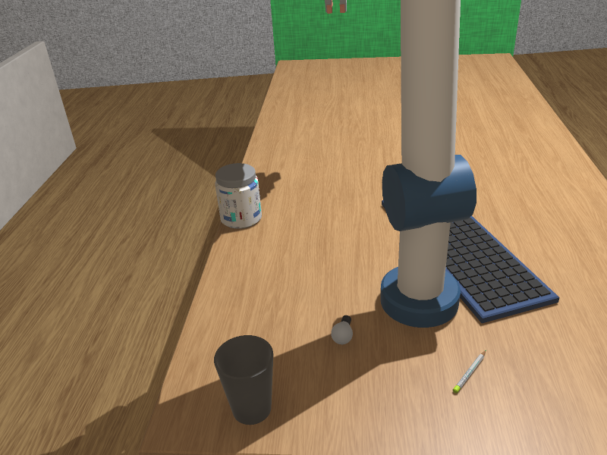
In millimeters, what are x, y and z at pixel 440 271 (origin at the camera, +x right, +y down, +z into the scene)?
(194, 62, 806)

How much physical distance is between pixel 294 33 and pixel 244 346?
1419 mm

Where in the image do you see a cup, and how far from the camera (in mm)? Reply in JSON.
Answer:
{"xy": [248, 390], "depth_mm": 658}

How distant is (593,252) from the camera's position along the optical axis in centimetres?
95.4

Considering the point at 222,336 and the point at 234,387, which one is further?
the point at 222,336

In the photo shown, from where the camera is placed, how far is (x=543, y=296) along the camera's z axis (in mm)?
851

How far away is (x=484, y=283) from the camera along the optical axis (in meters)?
0.877

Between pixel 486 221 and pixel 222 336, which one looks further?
pixel 486 221

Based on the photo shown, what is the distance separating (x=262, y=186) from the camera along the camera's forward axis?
120.9cm

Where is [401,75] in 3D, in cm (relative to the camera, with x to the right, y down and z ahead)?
(12.0, -18.5, 69.4)

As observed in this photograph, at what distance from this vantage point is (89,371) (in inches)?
68.01

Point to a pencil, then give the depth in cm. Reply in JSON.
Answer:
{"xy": [469, 372], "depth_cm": 74.5}

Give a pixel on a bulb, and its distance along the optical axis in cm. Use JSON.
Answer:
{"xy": [342, 331], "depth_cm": 79.2}

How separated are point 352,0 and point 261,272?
1192mm

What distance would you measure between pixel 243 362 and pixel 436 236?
0.995ft

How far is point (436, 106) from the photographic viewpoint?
0.681 meters

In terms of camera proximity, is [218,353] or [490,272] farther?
[490,272]

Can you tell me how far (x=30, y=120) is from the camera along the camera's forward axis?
2.660m

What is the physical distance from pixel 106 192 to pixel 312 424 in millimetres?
2214

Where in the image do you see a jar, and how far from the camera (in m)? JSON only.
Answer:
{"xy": [238, 196], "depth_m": 1.030}

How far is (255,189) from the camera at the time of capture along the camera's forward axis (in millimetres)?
1047
